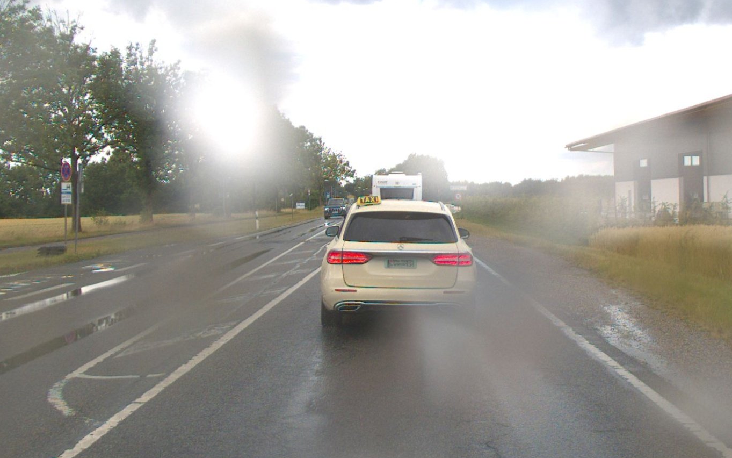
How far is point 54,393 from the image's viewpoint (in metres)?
7.16

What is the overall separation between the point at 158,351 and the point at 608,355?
446 centimetres

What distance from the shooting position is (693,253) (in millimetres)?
21003

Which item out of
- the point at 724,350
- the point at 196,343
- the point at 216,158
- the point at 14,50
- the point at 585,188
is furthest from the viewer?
the point at 216,158

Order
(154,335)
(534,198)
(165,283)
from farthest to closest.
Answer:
1. (534,198)
2. (165,283)
3. (154,335)

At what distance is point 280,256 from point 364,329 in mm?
14728

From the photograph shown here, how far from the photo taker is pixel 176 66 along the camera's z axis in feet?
198

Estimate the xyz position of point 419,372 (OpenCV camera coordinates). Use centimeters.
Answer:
(47, 119, 760)

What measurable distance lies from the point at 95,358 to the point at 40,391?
1484 mm

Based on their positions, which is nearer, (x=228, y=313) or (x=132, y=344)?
(x=132, y=344)

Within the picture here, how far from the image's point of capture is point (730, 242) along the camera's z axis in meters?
18.5

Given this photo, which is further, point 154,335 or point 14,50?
point 14,50

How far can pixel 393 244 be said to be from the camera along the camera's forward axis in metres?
9.36

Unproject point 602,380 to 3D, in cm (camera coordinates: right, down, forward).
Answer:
(201, 123, 731)

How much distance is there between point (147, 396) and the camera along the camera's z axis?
679 cm

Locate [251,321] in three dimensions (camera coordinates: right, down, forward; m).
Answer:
(-1.43, 1.09, 11.01)

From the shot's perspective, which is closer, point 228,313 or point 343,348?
point 343,348

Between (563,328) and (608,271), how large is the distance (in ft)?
29.4

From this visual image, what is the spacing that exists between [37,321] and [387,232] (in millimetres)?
5174

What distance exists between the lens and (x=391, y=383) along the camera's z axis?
9226 millimetres

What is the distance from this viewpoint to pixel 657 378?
7390 mm

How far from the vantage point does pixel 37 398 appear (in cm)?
685

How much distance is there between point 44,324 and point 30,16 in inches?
1103
